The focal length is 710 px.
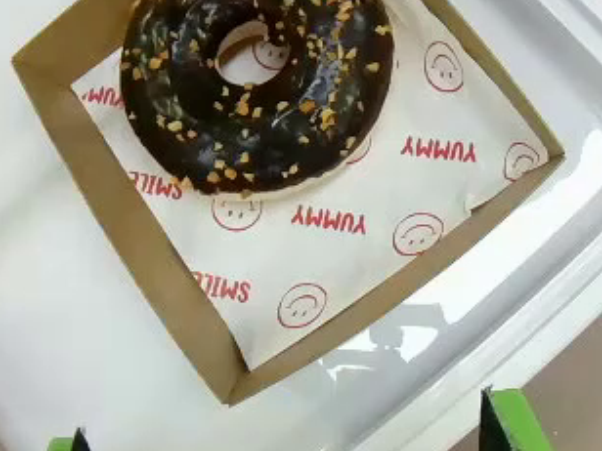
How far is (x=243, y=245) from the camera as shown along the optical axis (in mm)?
244

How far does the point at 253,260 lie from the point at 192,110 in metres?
0.056

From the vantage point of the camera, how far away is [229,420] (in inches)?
9.36

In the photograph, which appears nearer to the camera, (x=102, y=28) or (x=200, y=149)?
(x=200, y=149)

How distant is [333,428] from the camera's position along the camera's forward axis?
0.230 m

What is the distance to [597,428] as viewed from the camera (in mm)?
230

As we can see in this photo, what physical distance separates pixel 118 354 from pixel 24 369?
39 millimetres

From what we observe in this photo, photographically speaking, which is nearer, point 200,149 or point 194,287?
point 200,149

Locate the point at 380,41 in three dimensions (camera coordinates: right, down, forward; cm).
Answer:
(2.5, -5.8, 21.7)

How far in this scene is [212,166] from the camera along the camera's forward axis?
0.219 m

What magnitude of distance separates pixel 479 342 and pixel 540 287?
1.02 inches

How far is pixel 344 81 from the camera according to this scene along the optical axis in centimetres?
21.2

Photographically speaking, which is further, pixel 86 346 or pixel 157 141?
pixel 86 346

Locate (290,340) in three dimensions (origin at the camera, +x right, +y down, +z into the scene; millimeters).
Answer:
(-3, 39, 237)

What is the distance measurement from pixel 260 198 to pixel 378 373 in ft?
0.230

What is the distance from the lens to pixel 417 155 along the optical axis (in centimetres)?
24.1

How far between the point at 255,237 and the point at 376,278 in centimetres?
4.4

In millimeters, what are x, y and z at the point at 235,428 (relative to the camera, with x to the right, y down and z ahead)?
(-22, 70, 237)

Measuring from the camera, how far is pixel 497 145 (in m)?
0.233

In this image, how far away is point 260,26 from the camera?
244 millimetres

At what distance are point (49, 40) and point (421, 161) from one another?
13.7 cm
